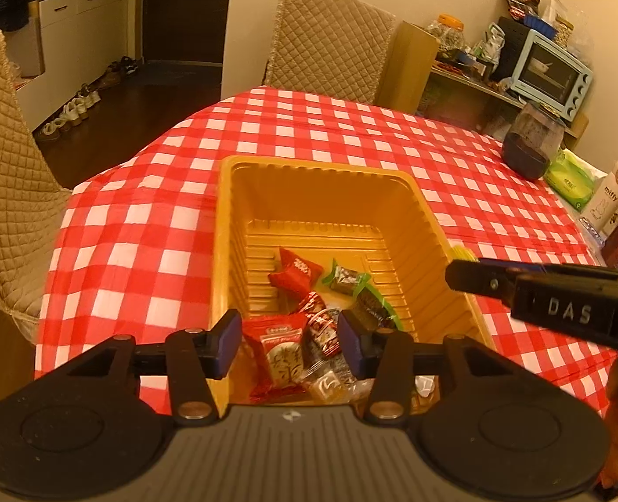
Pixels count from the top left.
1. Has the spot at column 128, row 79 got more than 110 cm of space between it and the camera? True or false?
True.
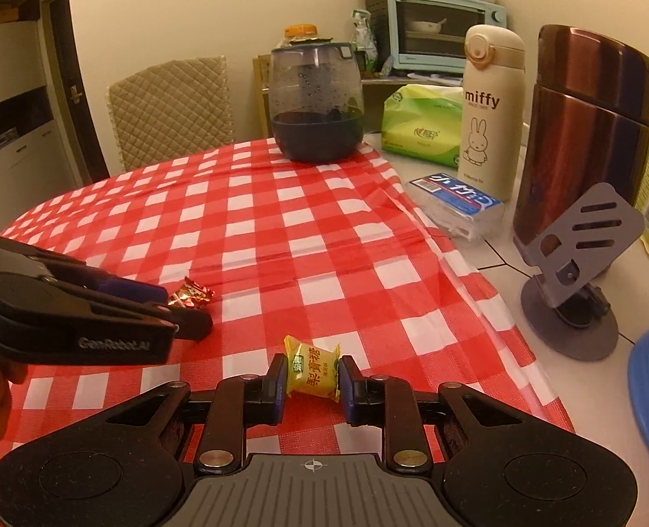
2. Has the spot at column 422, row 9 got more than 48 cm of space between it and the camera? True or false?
True.
